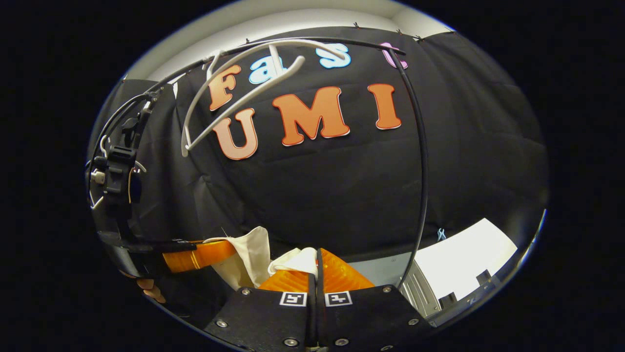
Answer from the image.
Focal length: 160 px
Q: So how far away from us is the spot at pixel (x=357, y=283) in this picture? Round it. Reply in plain English.
A: In this image, the depth of the spot at pixel (x=357, y=283) is roughly 8 cm.
Q: Give the depth of the spot at pixel (x=229, y=98) relative to the camera. Round it. Reply in plain English.
A: The spot at pixel (x=229, y=98) lies at roughly 73 cm from the camera.
Q: Is the spot at pixel (x=311, y=139) more distant from the camera than 100 cm? Reply YES or NO.
A: NO
Q: What is the depth value of the black rail at (x=423, y=161)? Round it. Reply in plain English.
A: In this image, the depth of the black rail at (x=423, y=161) is roughly 30 cm.
Q: Along the viewing direction, how far away is the spot at pixel (x=427, y=229)? Round it. Reply in plain English.
A: The picture puts the spot at pixel (x=427, y=229) at a depth of 97 cm.
